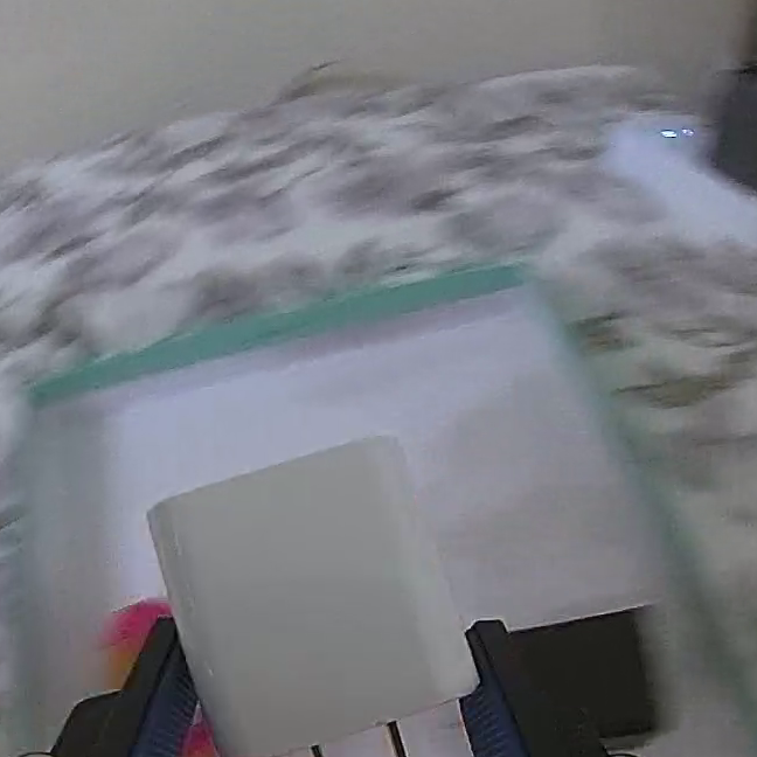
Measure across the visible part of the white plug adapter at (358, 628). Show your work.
Real size ~ 4.0 cm
Edge pixels: (194, 680), (453, 599)
Apparent size = sqrt((453 - 194)**2 + (680 - 599)**2) = 271 px
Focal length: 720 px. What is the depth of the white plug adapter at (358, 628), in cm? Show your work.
Depth = focal length * real size / apparent size = 720 * 4.0 / 271 = 10.6 cm
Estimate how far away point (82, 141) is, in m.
0.496
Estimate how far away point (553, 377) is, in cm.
30.1
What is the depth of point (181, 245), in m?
0.387
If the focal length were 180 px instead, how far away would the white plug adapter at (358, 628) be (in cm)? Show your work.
Depth = focal length * real size / apparent size = 180 * 4.0 / 271 = 2.7 cm
